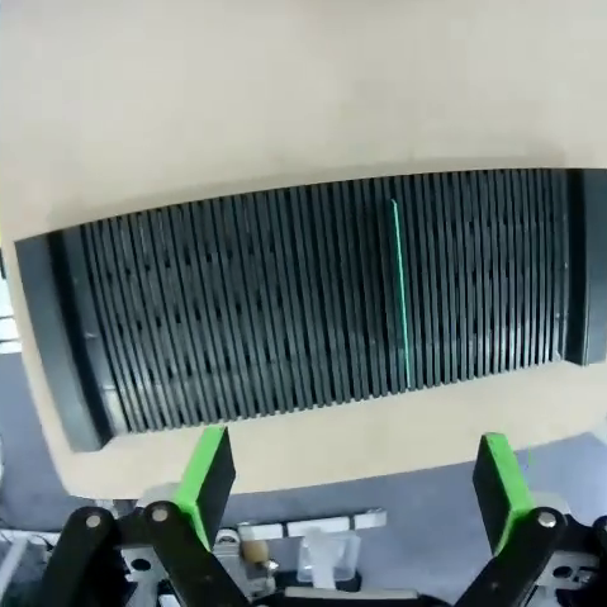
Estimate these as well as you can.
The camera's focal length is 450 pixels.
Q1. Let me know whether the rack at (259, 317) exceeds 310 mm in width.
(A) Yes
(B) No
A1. B

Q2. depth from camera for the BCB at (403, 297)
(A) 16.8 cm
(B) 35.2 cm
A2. B

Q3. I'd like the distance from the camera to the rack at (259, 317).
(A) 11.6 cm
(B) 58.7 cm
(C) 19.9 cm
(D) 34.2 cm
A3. D

